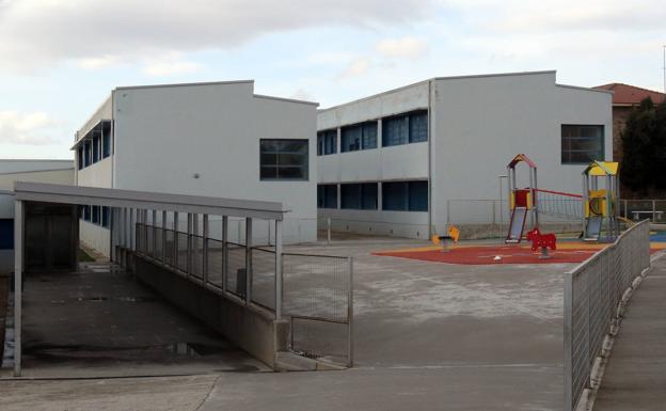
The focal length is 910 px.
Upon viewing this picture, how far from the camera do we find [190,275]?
22875 mm

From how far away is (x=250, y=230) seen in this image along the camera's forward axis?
16.7m

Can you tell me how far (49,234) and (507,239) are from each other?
18391 mm

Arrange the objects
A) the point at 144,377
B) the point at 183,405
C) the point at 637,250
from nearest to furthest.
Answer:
1. the point at 183,405
2. the point at 144,377
3. the point at 637,250

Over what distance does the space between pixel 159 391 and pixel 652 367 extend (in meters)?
6.52

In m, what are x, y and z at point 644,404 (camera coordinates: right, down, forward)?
(3.19, 2.03, 9.36)

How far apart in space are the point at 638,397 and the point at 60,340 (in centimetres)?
1217

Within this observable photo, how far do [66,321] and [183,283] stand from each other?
11.7ft

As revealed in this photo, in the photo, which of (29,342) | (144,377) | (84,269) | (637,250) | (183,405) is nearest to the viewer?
(183,405)

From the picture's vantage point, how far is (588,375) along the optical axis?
10172 millimetres

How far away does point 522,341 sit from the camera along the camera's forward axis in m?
15.8

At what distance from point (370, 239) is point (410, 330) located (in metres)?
32.4

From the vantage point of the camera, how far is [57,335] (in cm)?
1873

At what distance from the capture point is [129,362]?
15.7m

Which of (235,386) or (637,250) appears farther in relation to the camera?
(637,250)

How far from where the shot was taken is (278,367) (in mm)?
14258

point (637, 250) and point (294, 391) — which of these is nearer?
point (294, 391)

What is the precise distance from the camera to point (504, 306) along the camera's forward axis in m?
19.5

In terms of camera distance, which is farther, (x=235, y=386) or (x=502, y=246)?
(x=502, y=246)

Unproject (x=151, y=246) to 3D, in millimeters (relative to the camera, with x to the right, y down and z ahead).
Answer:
(-6204, 1383, 31141)

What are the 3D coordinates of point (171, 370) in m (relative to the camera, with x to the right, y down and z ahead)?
(-2.63, 2.69, 14.86)

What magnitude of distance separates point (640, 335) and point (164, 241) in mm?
16360

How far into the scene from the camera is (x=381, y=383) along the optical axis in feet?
40.5
